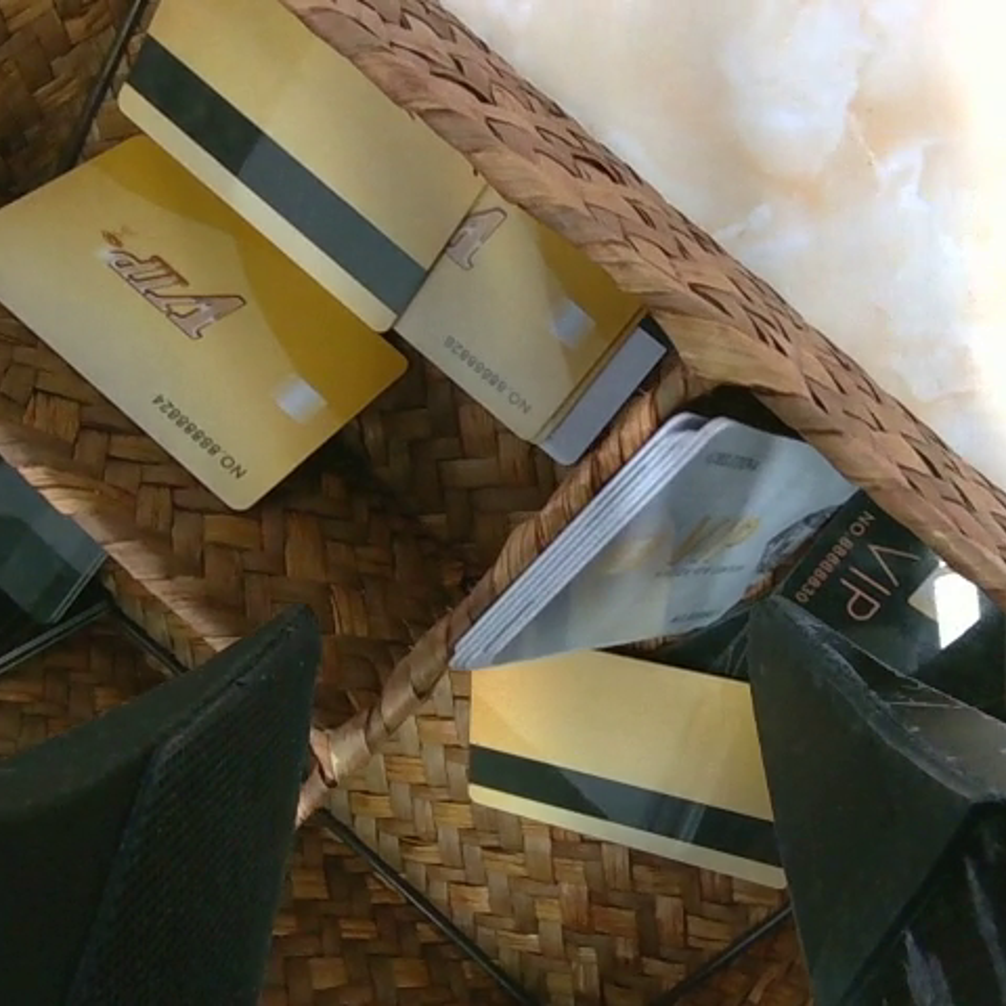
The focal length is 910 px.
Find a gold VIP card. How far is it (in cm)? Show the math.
Pixel: (168, 302)
Endpoints: (43, 186), (323, 439)
Span in pixels = sqrt((323 - 43)^2 + (439 - 186)^2) = 377 px
True span ≈ 8.1 cm
Distance from the camera = focal length * true span / span in pixels = 910 * 8.1 / 377 = 19.6 cm
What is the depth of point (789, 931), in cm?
22.4
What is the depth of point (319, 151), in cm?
19.6
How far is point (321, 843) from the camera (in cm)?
25.6
